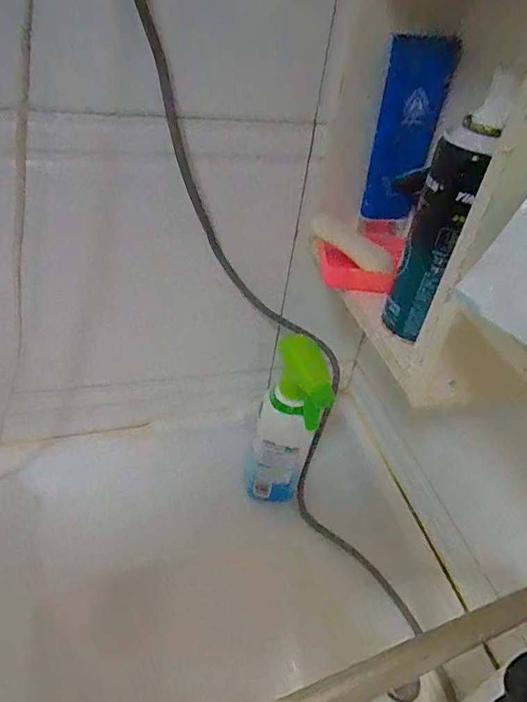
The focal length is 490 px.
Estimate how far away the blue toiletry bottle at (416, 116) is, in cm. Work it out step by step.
Endpoints: (429, 35), (394, 221)
Real size ≈ 17.3 cm
Size in pixels = √((429 − 394)² + (221 − 35)²) = 189 px
Distance = focal length × real size / size in pixels = 490 × 17.3 / 189 = 44.9 cm
